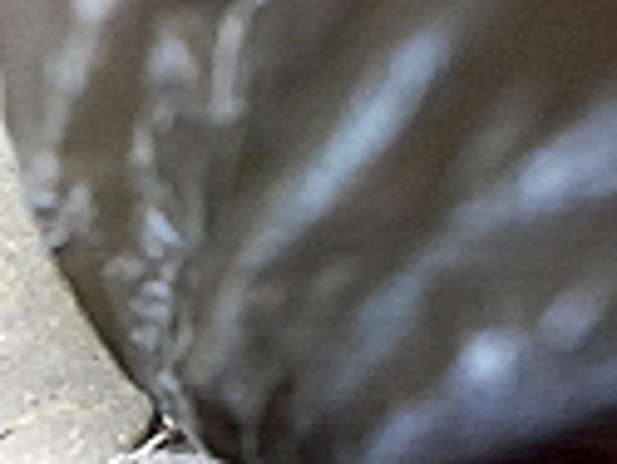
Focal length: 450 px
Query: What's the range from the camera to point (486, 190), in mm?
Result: 96
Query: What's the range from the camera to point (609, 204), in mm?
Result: 94
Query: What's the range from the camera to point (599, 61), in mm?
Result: 86
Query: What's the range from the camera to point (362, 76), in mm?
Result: 101
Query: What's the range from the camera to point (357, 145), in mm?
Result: 100
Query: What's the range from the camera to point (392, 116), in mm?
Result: 98
